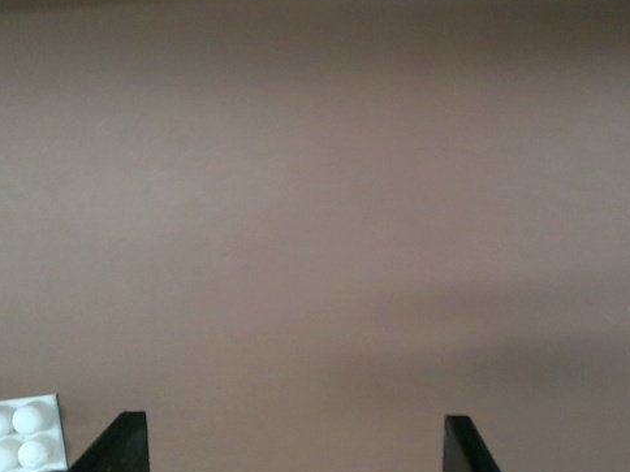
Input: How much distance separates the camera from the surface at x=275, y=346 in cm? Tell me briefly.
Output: Relative to the camera, the surface at x=275, y=346 sits at a depth of 46.6 cm.
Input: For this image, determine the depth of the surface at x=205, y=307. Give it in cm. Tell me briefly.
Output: Along the camera's viewing axis, the surface at x=205, y=307 is 46.8 cm out.
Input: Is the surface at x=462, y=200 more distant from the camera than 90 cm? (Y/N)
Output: N
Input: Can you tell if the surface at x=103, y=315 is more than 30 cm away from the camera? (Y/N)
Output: Y
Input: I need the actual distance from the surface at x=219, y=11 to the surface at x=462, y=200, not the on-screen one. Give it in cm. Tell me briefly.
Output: A string stretched from the surface at x=219, y=11 to the surface at x=462, y=200 would measure 28.4 cm.
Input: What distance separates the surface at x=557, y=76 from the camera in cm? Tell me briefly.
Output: From the lens, the surface at x=557, y=76 is about 45.5 cm away.
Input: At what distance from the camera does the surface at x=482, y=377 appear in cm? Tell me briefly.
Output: Relative to the camera, the surface at x=482, y=377 sits at a depth of 45.7 cm.
